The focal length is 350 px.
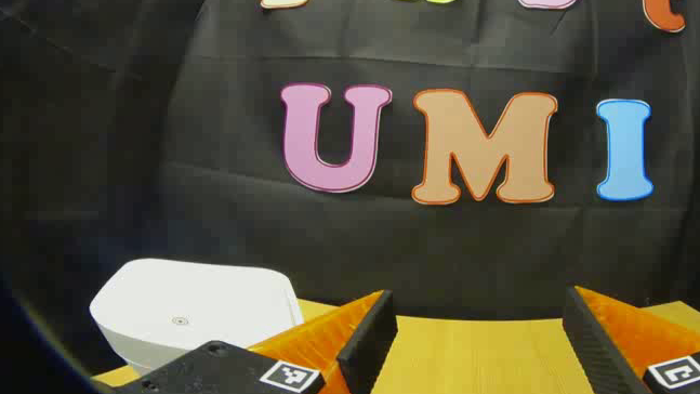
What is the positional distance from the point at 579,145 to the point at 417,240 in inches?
18.56

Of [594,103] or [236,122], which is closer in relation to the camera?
[594,103]

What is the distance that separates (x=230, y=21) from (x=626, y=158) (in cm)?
122.7

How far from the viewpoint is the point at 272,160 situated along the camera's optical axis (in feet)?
3.00

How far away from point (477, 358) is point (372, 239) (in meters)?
0.41

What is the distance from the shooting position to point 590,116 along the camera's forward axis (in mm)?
630

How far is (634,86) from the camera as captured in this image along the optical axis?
571 millimetres

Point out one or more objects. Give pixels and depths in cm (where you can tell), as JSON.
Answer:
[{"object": "white bin", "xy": [193, 309]}, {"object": "wooden table", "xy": [479, 384], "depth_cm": 46.4}]

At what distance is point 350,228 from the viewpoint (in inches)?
34.25

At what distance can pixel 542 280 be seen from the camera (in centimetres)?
72.9

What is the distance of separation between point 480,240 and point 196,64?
3.338 ft

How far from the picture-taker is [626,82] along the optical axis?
57.8 centimetres

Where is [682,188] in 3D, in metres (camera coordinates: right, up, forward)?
(0.778, -0.028, 0.541)

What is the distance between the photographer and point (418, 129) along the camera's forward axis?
2.563 feet

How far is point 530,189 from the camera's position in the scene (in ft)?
2.32

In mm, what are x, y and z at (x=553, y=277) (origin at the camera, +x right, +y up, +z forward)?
(469, -250, 718)

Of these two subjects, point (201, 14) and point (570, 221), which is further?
point (201, 14)
